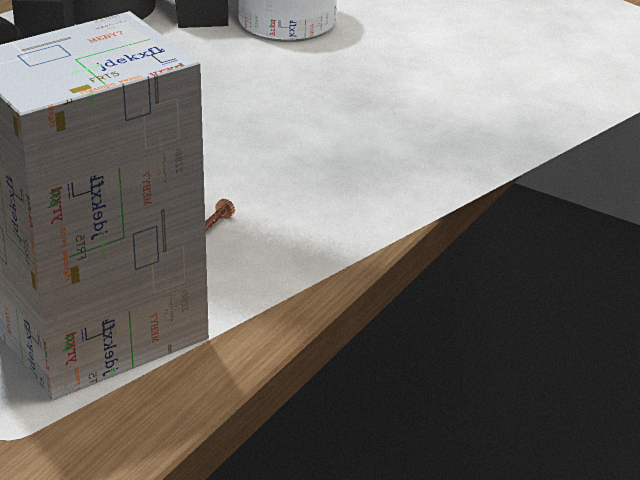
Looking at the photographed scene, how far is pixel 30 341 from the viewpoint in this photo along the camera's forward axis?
700 mm

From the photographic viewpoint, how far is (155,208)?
2.232 feet

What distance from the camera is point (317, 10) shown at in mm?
1030

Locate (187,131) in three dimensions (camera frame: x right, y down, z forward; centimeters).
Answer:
(-6.3, -5.2, 66.9)

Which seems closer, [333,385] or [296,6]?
[296,6]

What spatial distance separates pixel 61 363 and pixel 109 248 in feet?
0.212

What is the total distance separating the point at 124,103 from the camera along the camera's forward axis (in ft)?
2.099

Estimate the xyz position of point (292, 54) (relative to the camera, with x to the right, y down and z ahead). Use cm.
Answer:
(-2.0, -13.5, 102.4)

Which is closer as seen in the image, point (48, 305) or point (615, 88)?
point (48, 305)

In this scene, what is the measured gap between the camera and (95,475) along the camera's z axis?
0.659m

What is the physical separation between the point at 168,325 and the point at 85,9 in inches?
15.79

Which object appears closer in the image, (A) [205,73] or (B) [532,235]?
(A) [205,73]

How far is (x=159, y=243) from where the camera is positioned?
0.693m

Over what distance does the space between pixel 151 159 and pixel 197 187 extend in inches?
1.35

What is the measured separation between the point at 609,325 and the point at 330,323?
1.511 meters

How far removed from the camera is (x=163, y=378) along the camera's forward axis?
2.358 feet

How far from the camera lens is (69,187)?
25.36 inches
